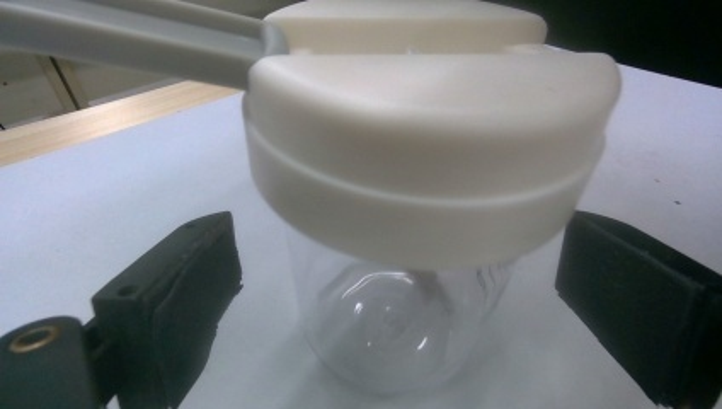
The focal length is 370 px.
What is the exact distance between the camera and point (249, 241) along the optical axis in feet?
0.62

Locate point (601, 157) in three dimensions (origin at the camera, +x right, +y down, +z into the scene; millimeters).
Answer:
(170, -33, 259)

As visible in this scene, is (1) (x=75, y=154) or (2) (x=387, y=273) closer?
(2) (x=387, y=273)

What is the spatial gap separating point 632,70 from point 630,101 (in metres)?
0.09

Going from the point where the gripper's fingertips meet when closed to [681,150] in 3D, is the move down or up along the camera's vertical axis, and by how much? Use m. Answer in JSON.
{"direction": "up", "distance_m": 0.047}

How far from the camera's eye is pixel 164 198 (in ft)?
0.68

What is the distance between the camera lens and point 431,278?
175 mm

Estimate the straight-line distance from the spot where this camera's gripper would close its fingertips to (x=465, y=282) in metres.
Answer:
0.08

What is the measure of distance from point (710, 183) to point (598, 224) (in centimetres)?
23.9

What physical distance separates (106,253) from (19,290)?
3.4cm

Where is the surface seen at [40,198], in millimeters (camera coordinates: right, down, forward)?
(-179, -4, 205)

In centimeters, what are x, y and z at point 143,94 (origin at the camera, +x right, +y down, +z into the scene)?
(-21.2, -10.8, 35.9)

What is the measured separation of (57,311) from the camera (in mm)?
154

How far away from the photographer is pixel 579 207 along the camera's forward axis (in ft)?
0.72

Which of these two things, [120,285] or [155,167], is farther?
[155,167]

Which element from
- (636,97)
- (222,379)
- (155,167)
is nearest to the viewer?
(222,379)

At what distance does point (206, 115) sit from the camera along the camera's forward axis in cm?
28.3

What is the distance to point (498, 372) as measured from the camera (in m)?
0.14

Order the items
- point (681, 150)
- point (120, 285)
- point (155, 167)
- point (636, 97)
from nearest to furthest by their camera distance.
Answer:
point (120, 285) < point (155, 167) < point (681, 150) < point (636, 97)

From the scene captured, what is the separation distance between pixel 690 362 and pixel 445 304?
10.5cm

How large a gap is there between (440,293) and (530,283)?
45mm

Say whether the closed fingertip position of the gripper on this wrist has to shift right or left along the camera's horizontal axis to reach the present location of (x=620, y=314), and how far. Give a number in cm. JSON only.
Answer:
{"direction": "right", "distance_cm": 4.3}

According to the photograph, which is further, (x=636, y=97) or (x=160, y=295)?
(x=636, y=97)

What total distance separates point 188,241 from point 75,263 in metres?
0.14

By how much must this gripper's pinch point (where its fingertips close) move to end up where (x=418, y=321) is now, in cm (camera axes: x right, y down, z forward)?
(1.5, 4.2, 4.4)

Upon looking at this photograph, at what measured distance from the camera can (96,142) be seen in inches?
9.83

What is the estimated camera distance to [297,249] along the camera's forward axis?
0.18 meters
